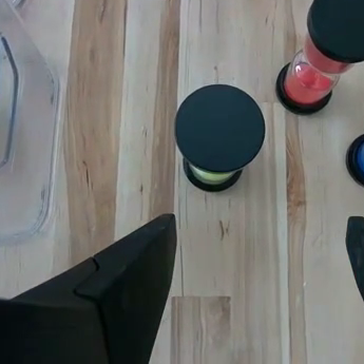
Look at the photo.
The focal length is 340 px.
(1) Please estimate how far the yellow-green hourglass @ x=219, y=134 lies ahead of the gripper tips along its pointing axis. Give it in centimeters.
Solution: approximately 7.3 cm
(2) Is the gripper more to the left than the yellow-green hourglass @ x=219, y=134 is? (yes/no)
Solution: no
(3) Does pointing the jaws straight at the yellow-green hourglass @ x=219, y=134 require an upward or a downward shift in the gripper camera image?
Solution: up
